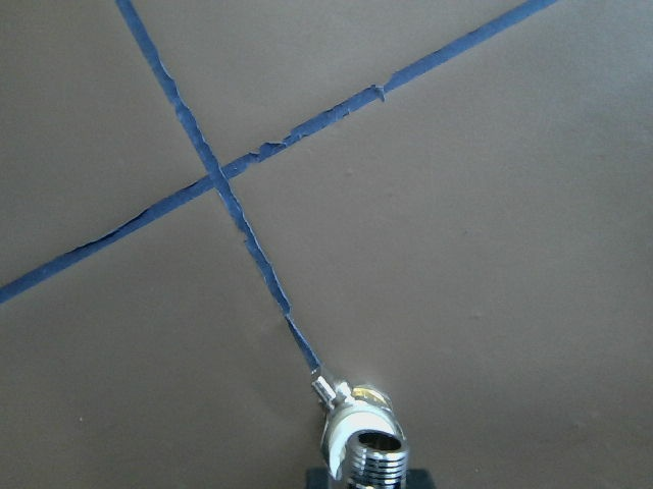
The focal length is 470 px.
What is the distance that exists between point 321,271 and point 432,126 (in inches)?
4.90

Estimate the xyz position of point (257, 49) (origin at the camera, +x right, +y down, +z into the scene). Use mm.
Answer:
(-49, -137, 332)

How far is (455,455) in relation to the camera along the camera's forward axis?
0.999 feet

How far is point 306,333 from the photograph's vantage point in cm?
31.5

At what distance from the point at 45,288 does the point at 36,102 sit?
0.13 m

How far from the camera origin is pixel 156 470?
311 mm

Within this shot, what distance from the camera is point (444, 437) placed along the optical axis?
1.003 feet

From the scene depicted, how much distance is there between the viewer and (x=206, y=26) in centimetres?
33.5

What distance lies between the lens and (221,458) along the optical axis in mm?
310

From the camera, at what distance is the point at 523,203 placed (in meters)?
0.32

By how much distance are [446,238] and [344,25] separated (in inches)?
6.51

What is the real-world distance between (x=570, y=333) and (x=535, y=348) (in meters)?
0.03

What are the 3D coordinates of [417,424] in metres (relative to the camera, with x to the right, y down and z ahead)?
(0.059, 0.118, 0.307)

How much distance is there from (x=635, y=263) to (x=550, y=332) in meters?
0.07

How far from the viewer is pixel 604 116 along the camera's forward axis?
1.047 ft

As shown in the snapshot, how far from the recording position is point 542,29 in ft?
1.07

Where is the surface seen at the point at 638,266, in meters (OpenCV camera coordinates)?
(0.205, 0.015, 0.310)

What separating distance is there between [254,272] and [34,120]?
0.630ft
